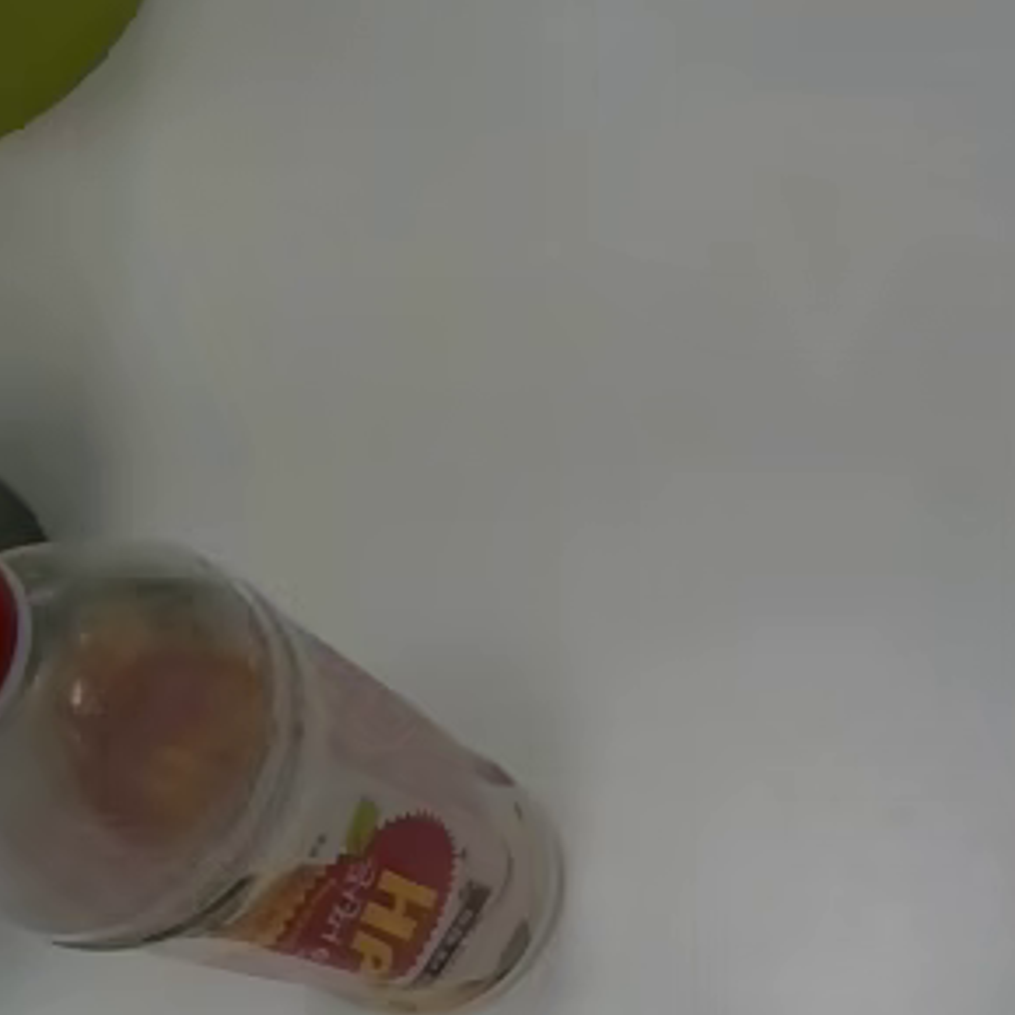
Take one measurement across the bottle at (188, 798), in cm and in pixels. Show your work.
Actual size ≈ 6.0 cm
Endpoints: (160, 945), (233, 577)
Size in the image = √((233 − 160)² + (945 − 577)²) = 375 px
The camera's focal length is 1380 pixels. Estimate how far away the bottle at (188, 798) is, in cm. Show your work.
Depth = focal length × actual size / size in the image = 1380 × 6.0 / 375 = 22.1 cm
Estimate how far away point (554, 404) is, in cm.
39.5
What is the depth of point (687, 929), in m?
0.342
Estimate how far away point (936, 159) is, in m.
0.392
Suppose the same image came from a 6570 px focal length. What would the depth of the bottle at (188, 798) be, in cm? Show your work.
Depth = focal length × actual size / size in the image = 6570 × 6.0 / 375 = 105.1 cm
